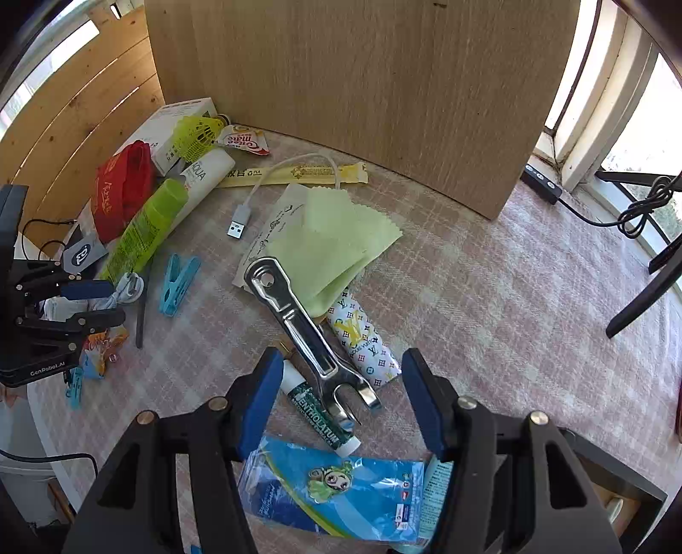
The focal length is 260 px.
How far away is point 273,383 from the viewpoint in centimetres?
10.0

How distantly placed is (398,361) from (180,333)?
16.6 centimetres

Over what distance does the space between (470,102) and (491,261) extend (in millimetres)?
116

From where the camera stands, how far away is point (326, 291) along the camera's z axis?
0.149 m

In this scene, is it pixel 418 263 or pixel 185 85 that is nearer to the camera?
pixel 418 263

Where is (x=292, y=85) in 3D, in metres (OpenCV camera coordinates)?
(-0.046, -0.183, 0.188)

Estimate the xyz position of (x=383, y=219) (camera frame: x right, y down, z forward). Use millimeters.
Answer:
(28, -44, 174)

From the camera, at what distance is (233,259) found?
0.196m

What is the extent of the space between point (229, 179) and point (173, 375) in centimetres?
18.2

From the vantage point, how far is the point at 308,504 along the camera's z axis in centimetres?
10.7

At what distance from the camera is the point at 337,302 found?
6.40 inches

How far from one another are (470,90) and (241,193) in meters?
0.207

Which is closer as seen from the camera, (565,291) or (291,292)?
(291,292)

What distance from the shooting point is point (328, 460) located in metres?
0.130

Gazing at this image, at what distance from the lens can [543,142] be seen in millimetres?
194

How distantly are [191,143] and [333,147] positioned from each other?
175mm

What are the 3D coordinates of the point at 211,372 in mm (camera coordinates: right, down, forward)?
(-94, 64, 165)

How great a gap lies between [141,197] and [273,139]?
0.153 m

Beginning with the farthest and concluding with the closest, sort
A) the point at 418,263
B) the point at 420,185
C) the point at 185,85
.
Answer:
1. the point at 185,85
2. the point at 420,185
3. the point at 418,263

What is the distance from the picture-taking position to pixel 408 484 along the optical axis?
0.385ft

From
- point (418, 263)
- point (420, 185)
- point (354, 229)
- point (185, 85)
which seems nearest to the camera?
point (354, 229)

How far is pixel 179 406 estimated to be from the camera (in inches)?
6.17

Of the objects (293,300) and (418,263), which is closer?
(293,300)
